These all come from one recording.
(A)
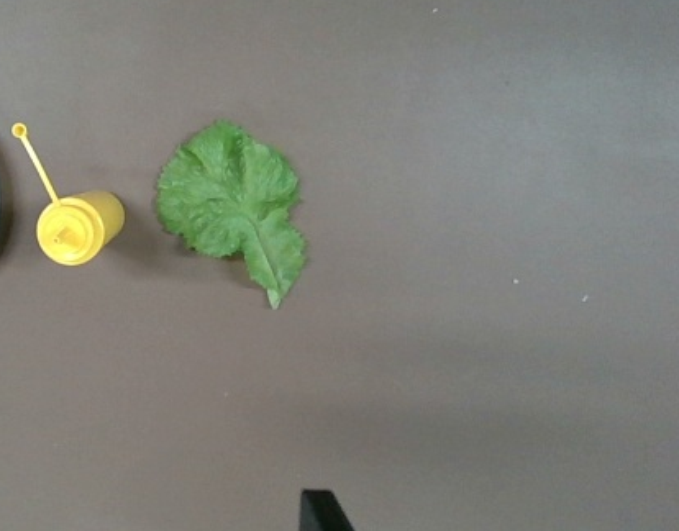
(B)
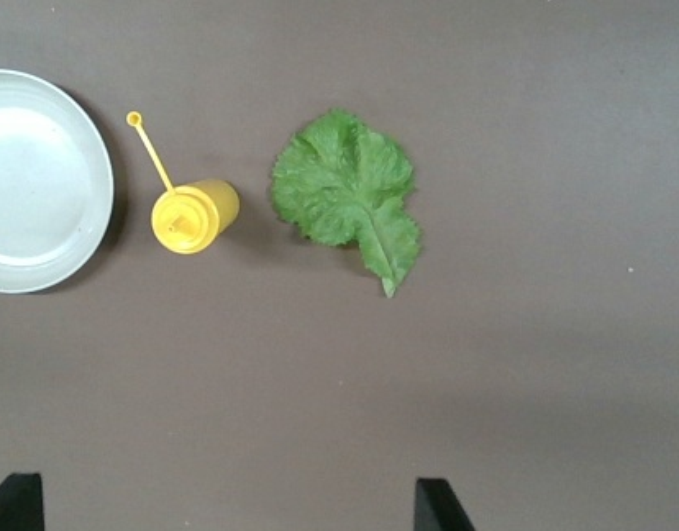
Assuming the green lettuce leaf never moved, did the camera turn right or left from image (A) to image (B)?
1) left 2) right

1) left

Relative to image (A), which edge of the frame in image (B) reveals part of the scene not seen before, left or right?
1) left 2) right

1) left

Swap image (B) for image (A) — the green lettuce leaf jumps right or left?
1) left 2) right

1) left

